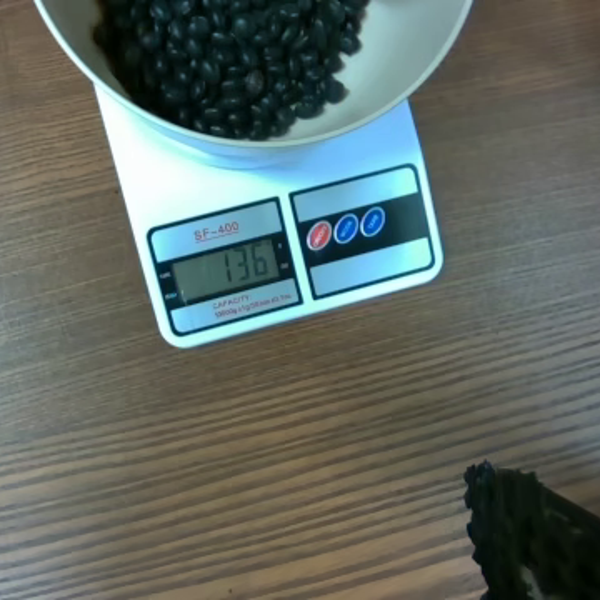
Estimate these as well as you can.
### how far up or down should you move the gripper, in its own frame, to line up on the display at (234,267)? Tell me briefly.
Move 3.2 cm down.

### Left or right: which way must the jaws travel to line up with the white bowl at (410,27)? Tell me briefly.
I'm going with right.

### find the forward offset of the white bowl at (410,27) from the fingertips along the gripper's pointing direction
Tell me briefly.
17.9 cm or so.

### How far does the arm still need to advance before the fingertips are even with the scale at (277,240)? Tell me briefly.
Looks like 18.7 cm.

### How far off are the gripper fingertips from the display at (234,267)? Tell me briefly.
I'd put it at 18.3 cm.

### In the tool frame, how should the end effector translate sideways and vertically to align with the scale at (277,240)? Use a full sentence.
It's 2.2 cm right and 2.0 cm down in the gripper's frame.

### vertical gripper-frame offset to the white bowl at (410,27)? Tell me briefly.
You need 7.6 cm up.

